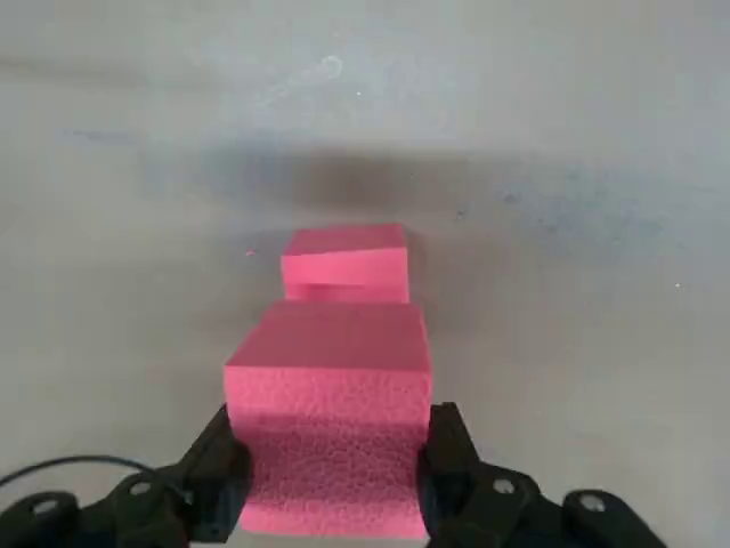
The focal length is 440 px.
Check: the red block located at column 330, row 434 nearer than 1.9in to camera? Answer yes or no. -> No
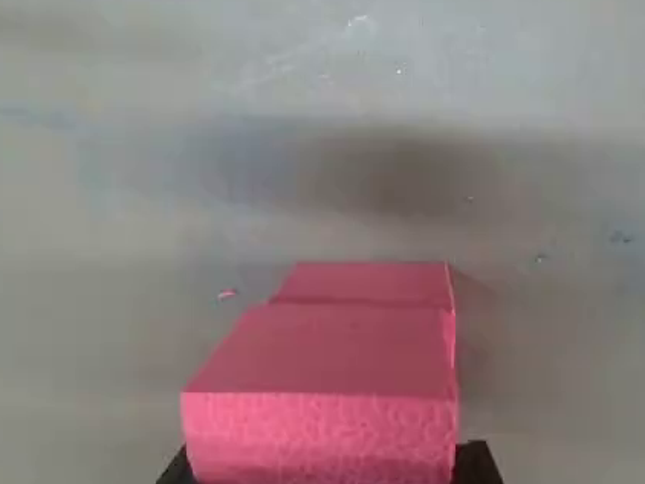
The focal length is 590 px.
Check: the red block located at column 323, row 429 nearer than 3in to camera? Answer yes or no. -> No
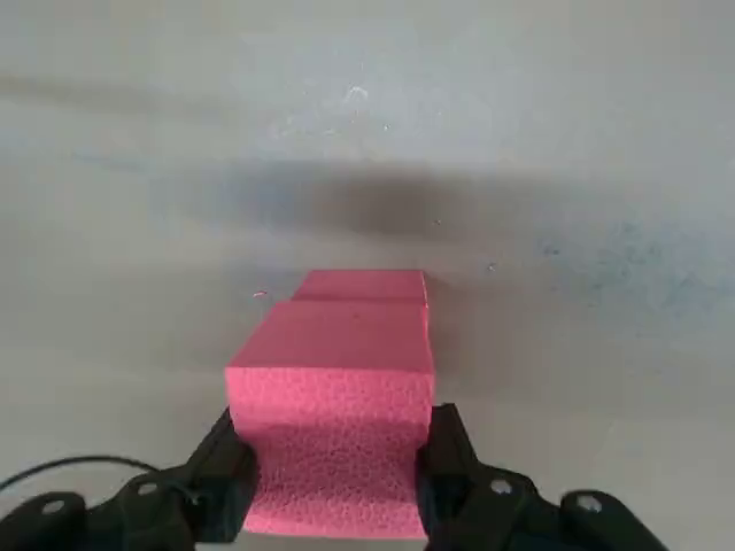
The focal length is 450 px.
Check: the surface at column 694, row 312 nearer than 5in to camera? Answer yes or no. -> No
